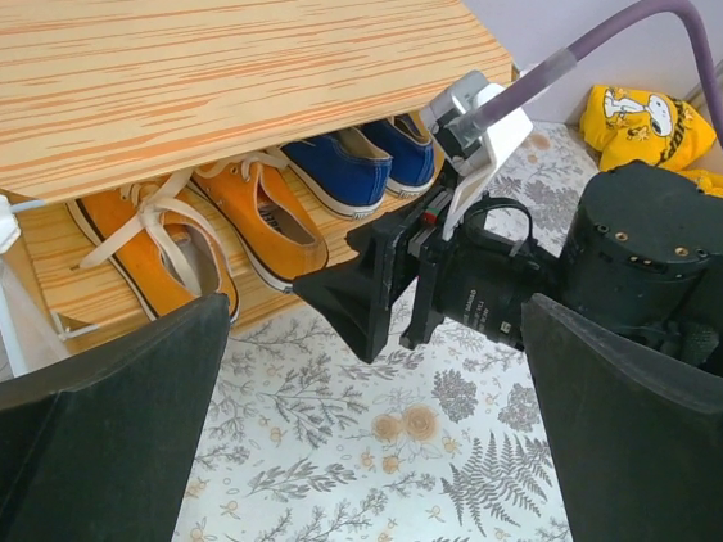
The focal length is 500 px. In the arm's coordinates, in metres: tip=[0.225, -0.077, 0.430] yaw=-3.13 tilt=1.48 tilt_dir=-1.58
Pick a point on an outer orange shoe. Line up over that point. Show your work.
Outer orange shoe: at (144, 227)
Where the gripper would land: (257, 495)
Gap right in the image ~ -0.120 m
Gap up in the image ~ 0.148 m
Image right, in the arm's axes = (cos(yaw), sin(yaw)) = (cos(-3.13), sin(-3.13)) = (-1.000, -0.012)
Image up, in the arm's axes = (-sin(yaw), cos(yaw)) = (0.012, -1.000)
Move = gap right * image right + gap up * image up = -0.120 * (-1.000, -0.012) + 0.148 * (0.012, -1.000) = (0.122, -0.147) m
New position = tip + move = (0.225, -0.077) + (0.122, -0.147) = (0.347, -0.224) m
Length of the move = sqrt(0.122**2 + (-0.147)**2) = 0.191 m
Lined up already (within 0.02 m)? 0.191 >= 0.02, so no
